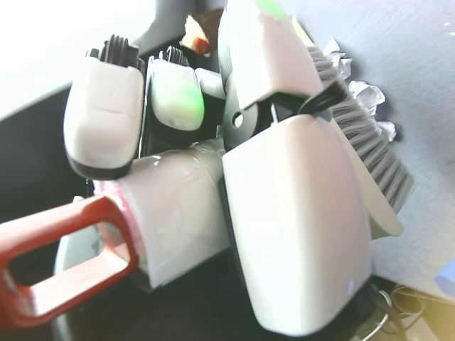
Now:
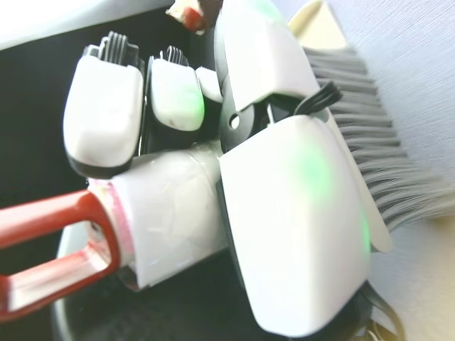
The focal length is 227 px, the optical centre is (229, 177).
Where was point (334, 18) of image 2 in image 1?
[306, 33]
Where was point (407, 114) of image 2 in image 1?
[365, 92]
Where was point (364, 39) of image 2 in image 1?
[327, 46]
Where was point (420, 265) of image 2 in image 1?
[403, 210]
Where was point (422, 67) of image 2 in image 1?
[367, 60]
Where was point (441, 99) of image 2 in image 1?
[383, 79]
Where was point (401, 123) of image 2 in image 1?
[362, 100]
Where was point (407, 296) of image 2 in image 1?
[401, 243]
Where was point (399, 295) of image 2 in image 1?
[396, 244]
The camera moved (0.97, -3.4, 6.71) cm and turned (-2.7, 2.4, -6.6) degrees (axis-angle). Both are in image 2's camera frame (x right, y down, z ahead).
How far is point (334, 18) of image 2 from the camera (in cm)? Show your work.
Same point in image 1: (306, 33)
Lens distortion: too large to triangulate
Estimated depth ≈ 17.5 cm
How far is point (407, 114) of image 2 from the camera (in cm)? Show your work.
Same point in image 1: (365, 92)
Lens distortion: too large to triangulate
Estimated depth ≈ 15.4 cm
